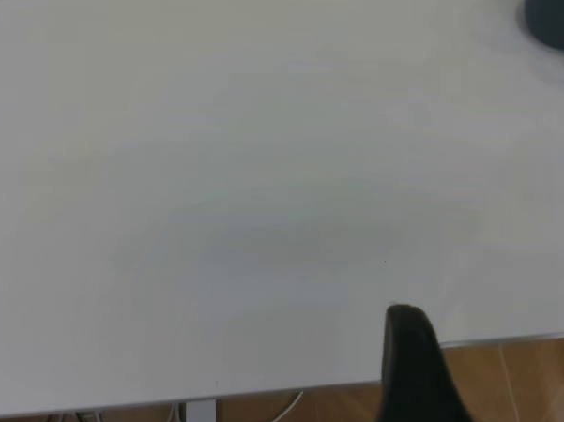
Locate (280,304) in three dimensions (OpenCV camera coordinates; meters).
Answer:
(-0.002, 0.079, 0.482)

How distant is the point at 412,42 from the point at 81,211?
1.204 ft

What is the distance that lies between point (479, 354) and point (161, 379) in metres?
1.251

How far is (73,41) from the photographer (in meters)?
0.611

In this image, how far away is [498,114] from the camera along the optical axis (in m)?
0.554

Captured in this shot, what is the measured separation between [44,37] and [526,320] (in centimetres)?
54.4

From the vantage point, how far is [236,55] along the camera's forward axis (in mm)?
596

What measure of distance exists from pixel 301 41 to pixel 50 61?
259mm

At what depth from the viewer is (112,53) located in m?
0.603

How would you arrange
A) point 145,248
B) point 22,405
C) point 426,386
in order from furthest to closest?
1. point 145,248
2. point 22,405
3. point 426,386

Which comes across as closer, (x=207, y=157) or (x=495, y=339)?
(x=495, y=339)

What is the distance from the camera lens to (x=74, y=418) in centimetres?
152.2

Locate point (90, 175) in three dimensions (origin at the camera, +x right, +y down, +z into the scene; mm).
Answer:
(-178, -33, 542)

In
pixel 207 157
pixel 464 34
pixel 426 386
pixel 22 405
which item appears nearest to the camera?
pixel 426 386

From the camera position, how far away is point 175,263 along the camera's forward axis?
0.501 metres

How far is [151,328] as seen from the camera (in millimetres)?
478

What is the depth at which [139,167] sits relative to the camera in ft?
1.785

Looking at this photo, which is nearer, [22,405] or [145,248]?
[22,405]

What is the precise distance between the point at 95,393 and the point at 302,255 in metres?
0.200

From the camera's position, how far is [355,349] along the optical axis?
46.4 centimetres

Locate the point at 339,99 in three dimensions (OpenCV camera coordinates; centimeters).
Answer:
(5.7, -11.0, 56.8)

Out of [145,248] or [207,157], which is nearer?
[145,248]

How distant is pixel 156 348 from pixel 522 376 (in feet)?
4.230
